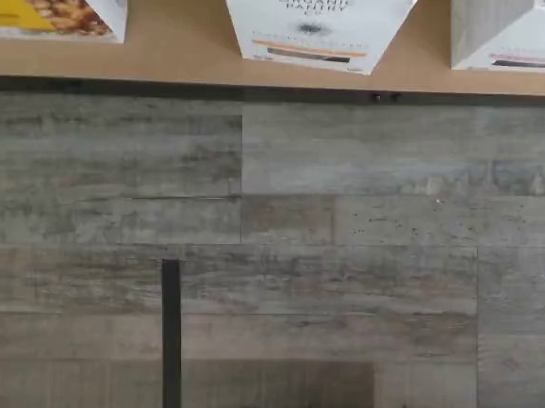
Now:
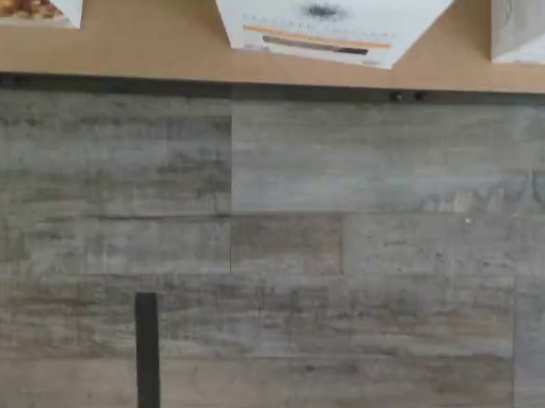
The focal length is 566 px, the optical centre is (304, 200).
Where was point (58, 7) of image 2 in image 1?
[110, 26]
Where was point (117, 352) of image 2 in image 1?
[146, 309]
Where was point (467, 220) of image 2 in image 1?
[437, 201]
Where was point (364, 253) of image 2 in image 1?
[351, 228]
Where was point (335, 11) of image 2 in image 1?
[320, 28]
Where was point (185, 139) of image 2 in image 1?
[204, 134]
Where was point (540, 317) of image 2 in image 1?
[499, 281]
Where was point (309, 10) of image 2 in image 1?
[301, 28]
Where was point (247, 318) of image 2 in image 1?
[254, 282]
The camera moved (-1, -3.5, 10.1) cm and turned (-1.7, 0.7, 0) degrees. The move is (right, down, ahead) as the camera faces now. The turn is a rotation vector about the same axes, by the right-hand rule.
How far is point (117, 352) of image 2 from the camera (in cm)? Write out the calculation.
Same point in image 1: (146, 309)
Lens distortion: small
Corrected for the turn = (146, 309) rotated by (1.7, -0.7, 0) degrees = (139, 292)
Shift in y = 292 − 352 = -60 px
Pixels from centre = 292 − 200 = 92 px
Depth = (focal length × move down − pixels from centre × move ahead) ÷ shift = (566 × (-3.5) − 92 × 10.1) ÷ (-60) = (-1981 − 929.2) ÷ (-60) = -2910.2 ÷ (-60) = 48.5 cm
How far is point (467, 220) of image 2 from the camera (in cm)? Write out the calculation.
Same point in image 1: (437, 201)
Lens distortion: small
Corrected for the turn = (437, 201) rotated by (1.7, -0.7, 0) degrees = (430, 184)
Shift in x = 430 − 467 = -37 px
Pixels from centre = 430 − 304 = 126 px
Depth = (focal length × move right − pixels from centre × move ahead) ÷ shift = (566 × (-1) − 126 × 10.1) ÷ (-37) = (-566 − 1272.6) ÷ (-37) = -1838.6 ÷ (-37) = 49.7 cm
